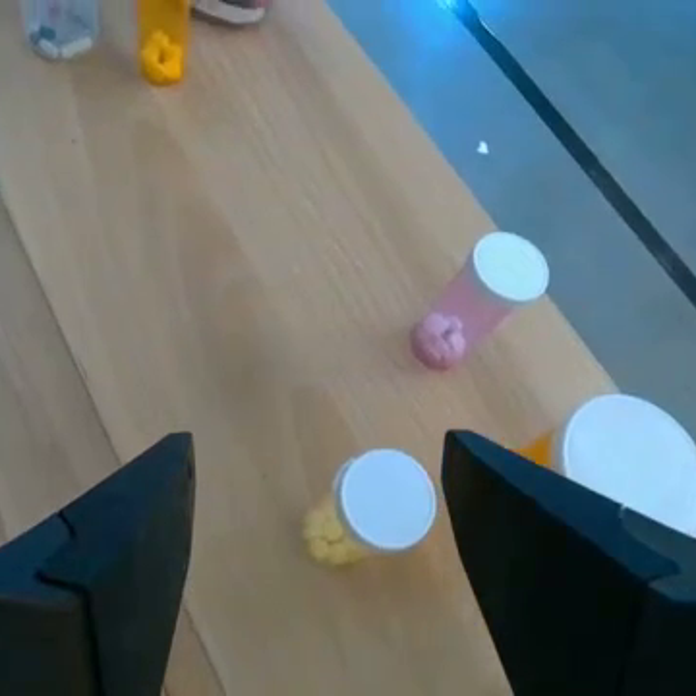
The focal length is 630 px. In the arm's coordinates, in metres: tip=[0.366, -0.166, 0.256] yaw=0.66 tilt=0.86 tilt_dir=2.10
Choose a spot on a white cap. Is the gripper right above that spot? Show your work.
White cap: pixel (635, 464)
Spot straight below the gripper: (251, 564)
Error right in the picture ≈ 0.101 m
Error up in the picture ≈ 0.019 m
Picture right, in the arm's axes = (cos(yaw), sin(yaw)) = (cos(0.66), sin(0.66)) = (0.790, 0.613)
Picture up, in the arm's axes = (-sin(yaw), cos(yaw)) = (-0.613, 0.790)
Move = error right · picture right + error up · picture up = 0.101 · (0.790, 0.613) + 0.019 · (-0.613, 0.790) = (0.068, 0.077) m
Target = tip + move = (0.366, -0.166) + (0.068, 0.077) = (0.434, -0.089) m
Distance to move = √(0.068² + 0.077²) = 0.103 m
Lined up (within 0.02 m)? 0.103 ≥ 0.02, so no
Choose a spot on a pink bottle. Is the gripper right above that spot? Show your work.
Pink bottle: pixel (472, 306)
Spot straight below the gripper: (251, 564)
Error right in the picture ≈ 0.069 m
Error up in the picture ≈ 0.078 m
Picture right, in the arm's axes = (cos(yaw), sin(yaw)) = (cos(0.66), sin(0.66)) = (0.790, 0.613)
Picture up, in the arm's axes = (-sin(yaw), cos(yaw)) = (-0.613, 0.790)
Move = error right · picture right + error up · picture up = 0.069 · (0.790, 0.613) + 0.078 · (-0.613, 0.790) = (0.007, 0.104) m
Target = tip + move = (0.366, -0.166) + (0.007, 0.104) = (0.373, -0.062) m
Distance to move = √(0.007² + 0.104²) = 0.104 m
Lined up (within 0.02 m)? 0.104 ≥ 0.02, so no
